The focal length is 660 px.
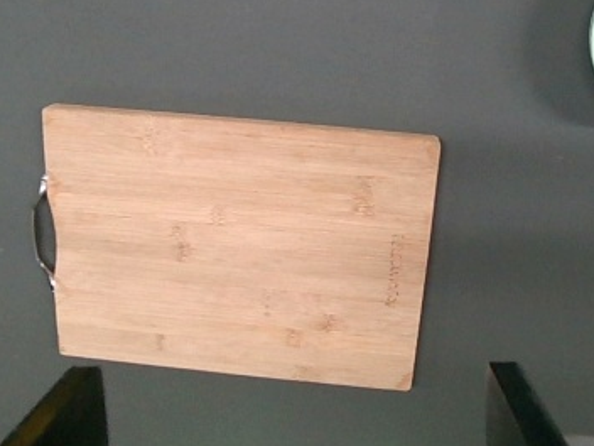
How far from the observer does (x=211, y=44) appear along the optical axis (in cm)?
52.1

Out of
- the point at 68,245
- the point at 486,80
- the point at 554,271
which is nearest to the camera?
the point at 486,80

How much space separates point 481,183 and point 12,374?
1.586ft

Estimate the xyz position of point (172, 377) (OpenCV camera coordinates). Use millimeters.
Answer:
(-117, 145, 646)

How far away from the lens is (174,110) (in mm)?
545

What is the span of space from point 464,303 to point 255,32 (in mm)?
294

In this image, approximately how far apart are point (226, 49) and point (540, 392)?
0.416 metres

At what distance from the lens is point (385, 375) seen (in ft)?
1.990

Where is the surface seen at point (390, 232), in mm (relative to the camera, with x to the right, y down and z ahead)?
(79, 7, 550)

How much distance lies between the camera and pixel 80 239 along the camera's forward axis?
591mm

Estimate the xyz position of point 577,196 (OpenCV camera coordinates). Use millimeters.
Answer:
(234, -22, 530)

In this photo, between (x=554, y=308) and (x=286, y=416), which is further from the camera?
(x=286, y=416)

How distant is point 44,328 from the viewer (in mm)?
643

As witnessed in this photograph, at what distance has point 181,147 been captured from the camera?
54.6 centimetres

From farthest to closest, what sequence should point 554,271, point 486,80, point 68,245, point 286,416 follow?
point 286,416 > point 68,245 > point 554,271 > point 486,80

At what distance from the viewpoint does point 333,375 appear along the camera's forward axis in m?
0.612

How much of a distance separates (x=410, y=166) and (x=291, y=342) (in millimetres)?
196

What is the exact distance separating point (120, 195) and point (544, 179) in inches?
14.06

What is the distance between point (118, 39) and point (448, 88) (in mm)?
270

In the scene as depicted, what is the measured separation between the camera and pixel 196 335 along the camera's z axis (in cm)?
61.3

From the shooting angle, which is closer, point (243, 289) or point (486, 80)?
point (486, 80)

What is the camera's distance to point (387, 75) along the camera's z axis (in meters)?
0.512
